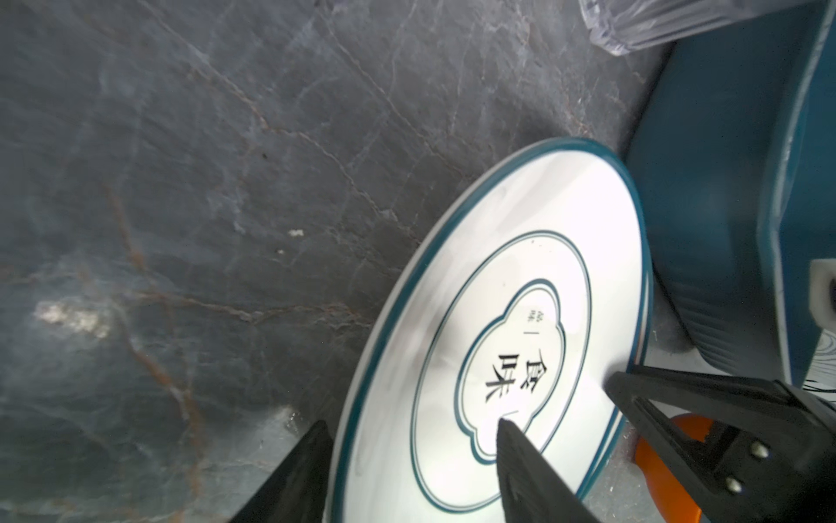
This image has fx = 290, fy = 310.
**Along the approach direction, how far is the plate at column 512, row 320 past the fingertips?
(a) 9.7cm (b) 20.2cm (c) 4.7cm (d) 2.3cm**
c

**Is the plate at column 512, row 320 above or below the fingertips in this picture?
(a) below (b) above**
b

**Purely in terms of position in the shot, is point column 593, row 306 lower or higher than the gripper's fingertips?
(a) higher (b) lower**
a

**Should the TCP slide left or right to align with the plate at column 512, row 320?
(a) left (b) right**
b

